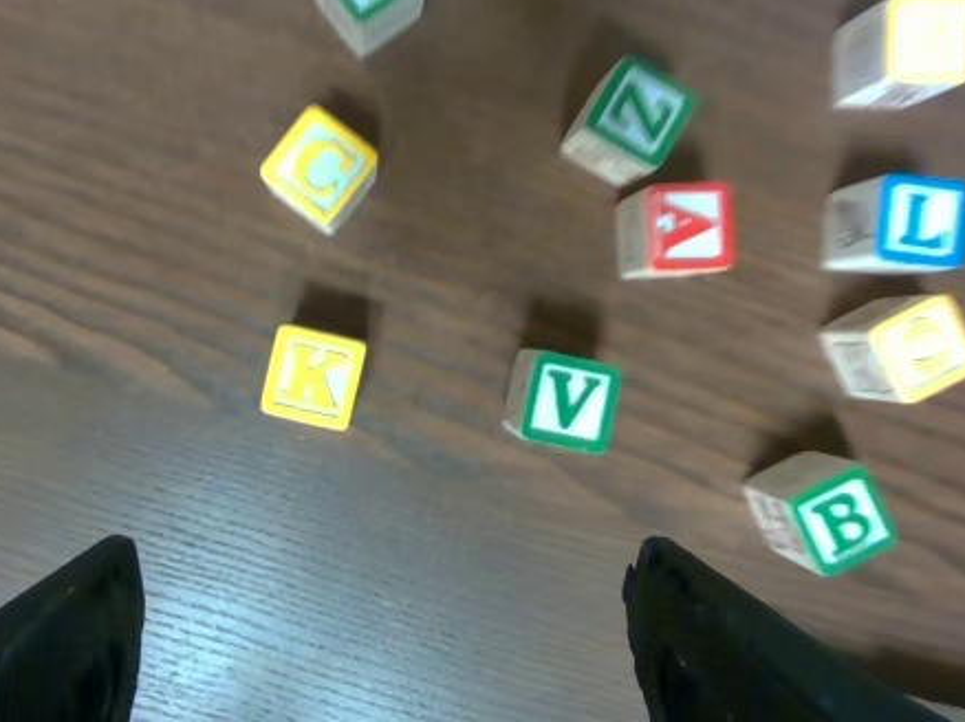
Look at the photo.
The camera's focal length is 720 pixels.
Question: check: width of the yellow-faced cube @ (322, 161) < 0.62 in? Reply YES or NO.
Answer: NO

Question: Find the depth of the yellow-faced cube @ (322, 161). Give it in inches. Tell me briefly.
Answer: Maybe 9.4 in.

